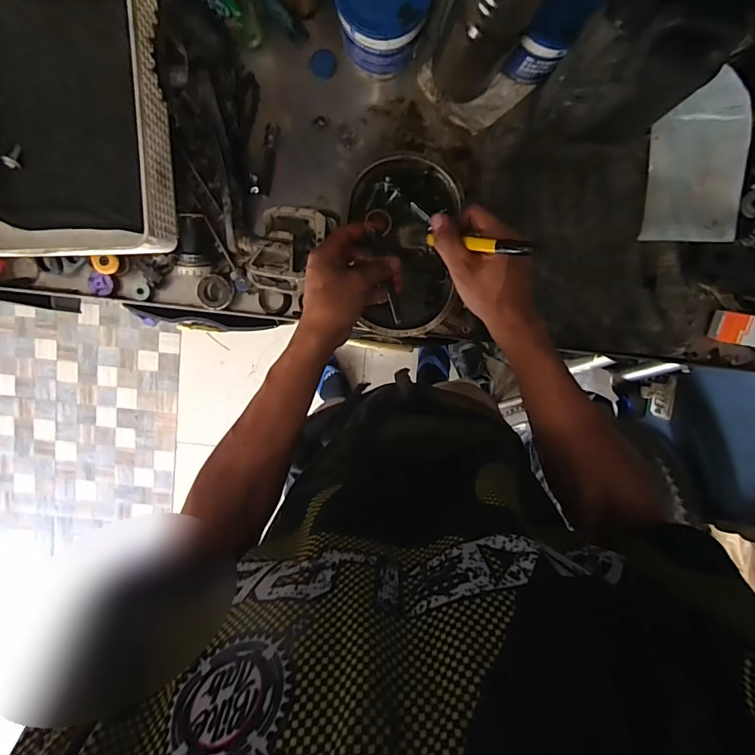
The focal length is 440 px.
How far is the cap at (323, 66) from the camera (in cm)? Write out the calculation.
Edge pixels: (322, 48), (323, 79)
Real size ≈ 3.8 cm
Size in pixels = √((323 − 322)² + (79 − 48)²) = 31 px
Depth = focal length × real size / size in pixels = 440 × 3.8 / 31 = 53.9 cm
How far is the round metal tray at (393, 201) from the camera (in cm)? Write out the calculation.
Edge pixels: (409, 153), (394, 337)
Real size ≈ 23.7 cm
Size in pixels = √((409 − 394)² + (337 − 153)²) = 185 px
Depth = focal length × real size / size in pixels = 440 × 23.7 / 185 = 56.4 cm
